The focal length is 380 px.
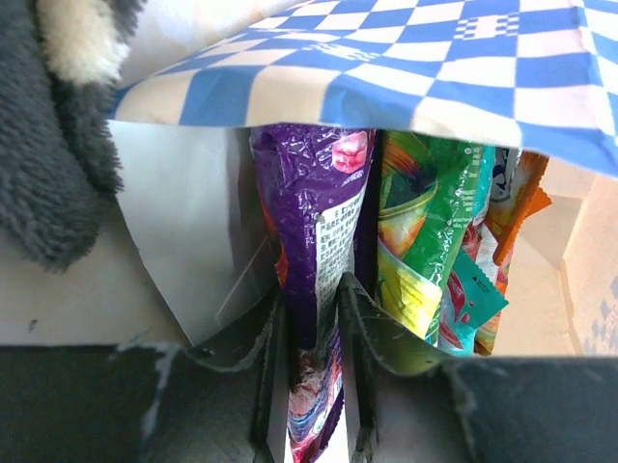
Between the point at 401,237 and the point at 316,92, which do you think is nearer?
the point at 316,92

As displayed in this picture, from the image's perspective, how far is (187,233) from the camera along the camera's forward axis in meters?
0.098

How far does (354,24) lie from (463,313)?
16.5cm

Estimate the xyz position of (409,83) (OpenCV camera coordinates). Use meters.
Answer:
(0.017, -0.027, 0.067)

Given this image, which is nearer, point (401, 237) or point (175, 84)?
point (175, 84)

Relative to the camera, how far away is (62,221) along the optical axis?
6.1 centimetres

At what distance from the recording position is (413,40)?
8.8 centimetres

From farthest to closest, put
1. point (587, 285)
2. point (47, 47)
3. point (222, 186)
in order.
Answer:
point (587, 285) → point (222, 186) → point (47, 47)

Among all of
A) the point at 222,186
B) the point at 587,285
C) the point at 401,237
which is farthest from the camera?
the point at 587,285

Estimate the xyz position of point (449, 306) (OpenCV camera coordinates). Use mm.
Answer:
(78, 43, 216)

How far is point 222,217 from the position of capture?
4.32 inches

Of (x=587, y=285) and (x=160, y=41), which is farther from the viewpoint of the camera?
(x=587, y=285)

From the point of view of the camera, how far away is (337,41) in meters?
0.089

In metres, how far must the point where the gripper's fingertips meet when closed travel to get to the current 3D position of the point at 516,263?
0.299

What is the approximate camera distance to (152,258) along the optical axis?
0.286 ft

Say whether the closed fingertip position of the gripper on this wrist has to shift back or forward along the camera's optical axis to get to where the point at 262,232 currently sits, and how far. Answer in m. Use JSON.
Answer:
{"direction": "back", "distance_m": 0.020}

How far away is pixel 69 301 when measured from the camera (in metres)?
0.070

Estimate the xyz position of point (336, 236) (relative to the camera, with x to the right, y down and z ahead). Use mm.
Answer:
(6, 1, 104)

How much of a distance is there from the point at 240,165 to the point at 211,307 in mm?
43

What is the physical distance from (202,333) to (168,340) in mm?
12

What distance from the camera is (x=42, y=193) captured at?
0.188ft

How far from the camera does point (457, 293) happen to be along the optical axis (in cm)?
21.0

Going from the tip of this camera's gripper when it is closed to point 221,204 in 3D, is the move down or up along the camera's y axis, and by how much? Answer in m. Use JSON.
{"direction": "up", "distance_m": 0.027}

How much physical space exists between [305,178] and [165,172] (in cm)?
3.3

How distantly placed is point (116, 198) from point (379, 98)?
0.055 metres

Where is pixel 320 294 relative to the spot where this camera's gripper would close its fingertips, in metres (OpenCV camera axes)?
(0.001, -0.001, -0.040)
